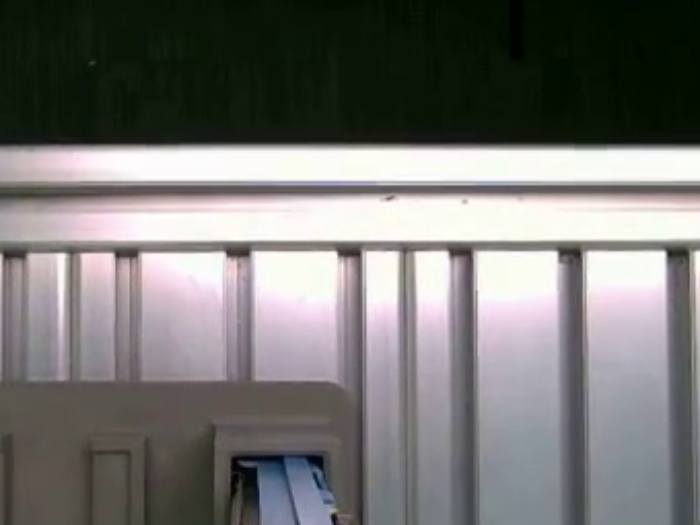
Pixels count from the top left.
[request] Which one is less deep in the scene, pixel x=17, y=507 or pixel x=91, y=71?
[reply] pixel x=17, y=507
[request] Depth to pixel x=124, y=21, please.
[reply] 1052 mm
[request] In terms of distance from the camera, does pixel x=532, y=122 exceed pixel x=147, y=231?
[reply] yes
